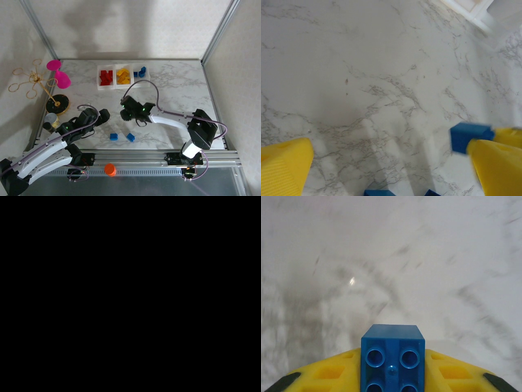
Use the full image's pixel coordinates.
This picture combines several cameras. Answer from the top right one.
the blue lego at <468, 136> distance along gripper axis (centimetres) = 7
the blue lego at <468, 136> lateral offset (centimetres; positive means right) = +9
